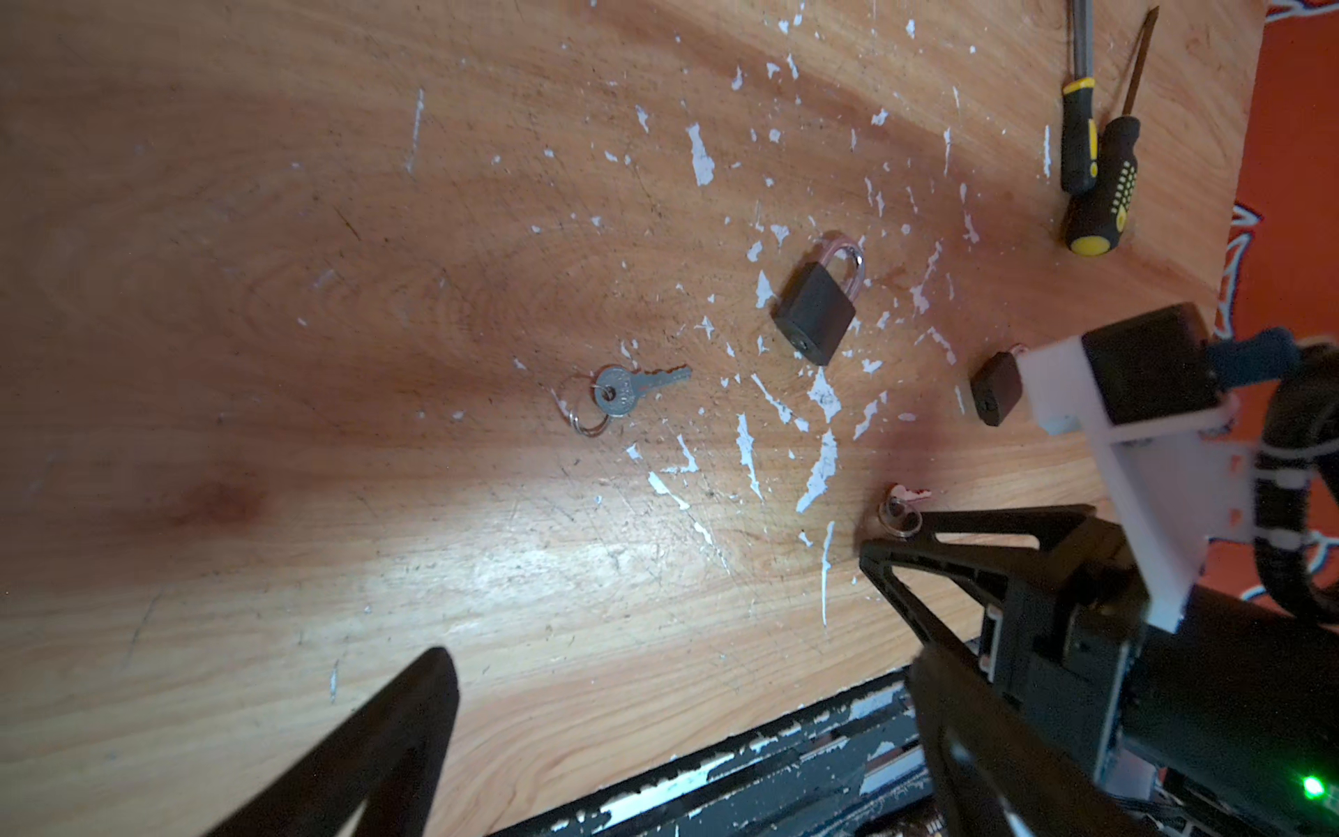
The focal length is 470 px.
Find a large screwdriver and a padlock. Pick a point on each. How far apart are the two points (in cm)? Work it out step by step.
Large screwdriver: pixel (1099, 210), depth ≈ 29.1 cm
Padlock: pixel (816, 309), depth ≈ 19.6 cm
Difference across the image ≈ 21.6 cm
Depth difference = 29.1 − 19.6 = 9.5 cm
Straight-line distance = √(difference across the image² + depth difference²) = √(21.6² + 9.5²) = 23.6 cm
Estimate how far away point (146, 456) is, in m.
0.113
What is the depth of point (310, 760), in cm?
6.5
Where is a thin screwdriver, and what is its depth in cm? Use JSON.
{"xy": [1076, 94], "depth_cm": 28.8}
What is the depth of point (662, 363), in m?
0.178
